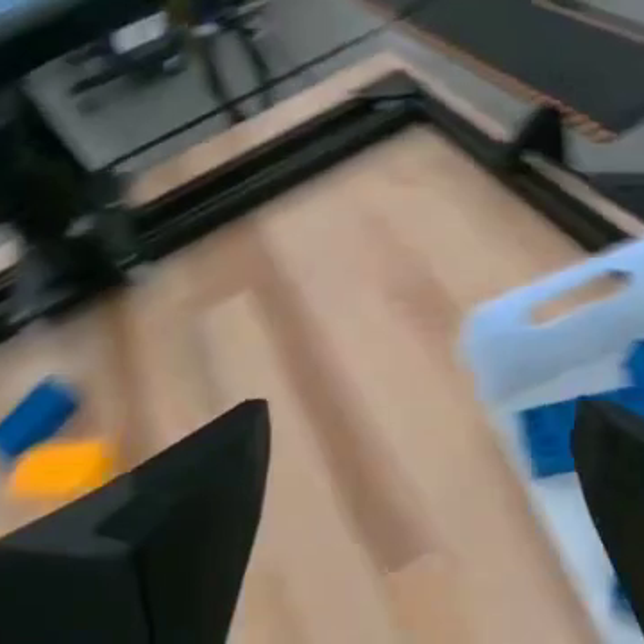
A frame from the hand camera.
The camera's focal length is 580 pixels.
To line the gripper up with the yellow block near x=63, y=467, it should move 0.215 m left and 0.172 m down.
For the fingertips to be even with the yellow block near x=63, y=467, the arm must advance 0.232 m.
